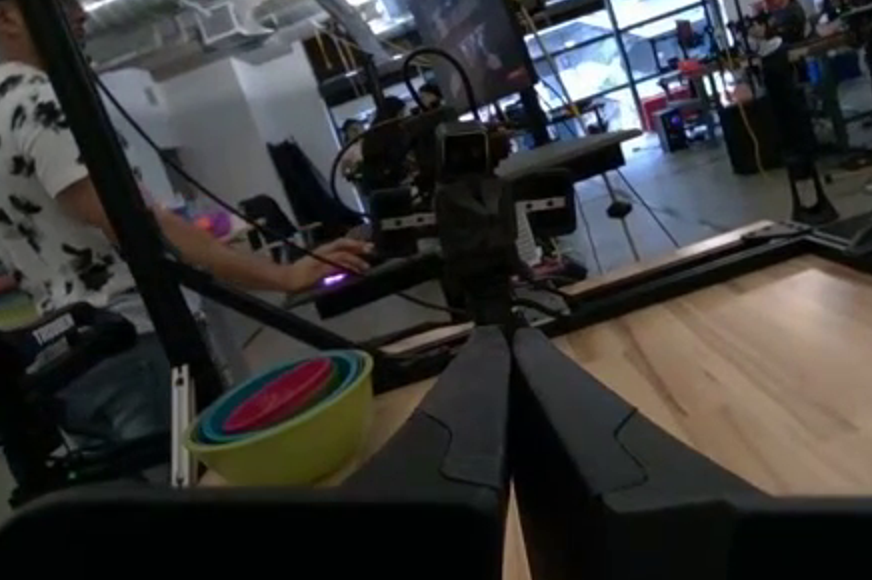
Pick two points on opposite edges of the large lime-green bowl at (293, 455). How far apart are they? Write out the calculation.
True size ≈ 14.5 cm
Edges: (213, 470), (370, 405)
Size in the image = √((370 − 213)² + (470 − 405)²) = 170 px
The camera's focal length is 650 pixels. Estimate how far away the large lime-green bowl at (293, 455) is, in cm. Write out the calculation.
Distance from the camera = focal length × true size ÷ size in the image = 650 × 14.5 ÷ 170 = 55.4 cm
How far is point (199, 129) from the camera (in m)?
5.350
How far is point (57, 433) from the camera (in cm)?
81.3
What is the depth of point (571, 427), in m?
0.071
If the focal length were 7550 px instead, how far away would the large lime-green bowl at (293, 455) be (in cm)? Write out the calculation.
Distance from the camera = focal length × true size ÷ size in the image = 7550 × 14.5 ÷ 170 = 644.0 cm
